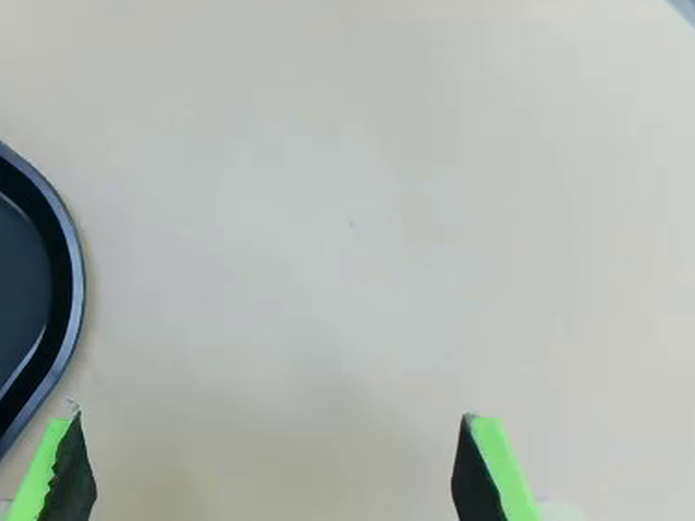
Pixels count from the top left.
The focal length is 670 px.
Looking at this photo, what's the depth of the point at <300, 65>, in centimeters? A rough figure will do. 27
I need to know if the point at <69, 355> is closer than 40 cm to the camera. Yep.
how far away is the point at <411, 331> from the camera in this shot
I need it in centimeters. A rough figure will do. 27
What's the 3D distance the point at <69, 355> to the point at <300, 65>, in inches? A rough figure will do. 6
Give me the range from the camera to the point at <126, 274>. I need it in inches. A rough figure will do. 9
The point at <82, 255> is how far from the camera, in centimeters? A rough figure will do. 23
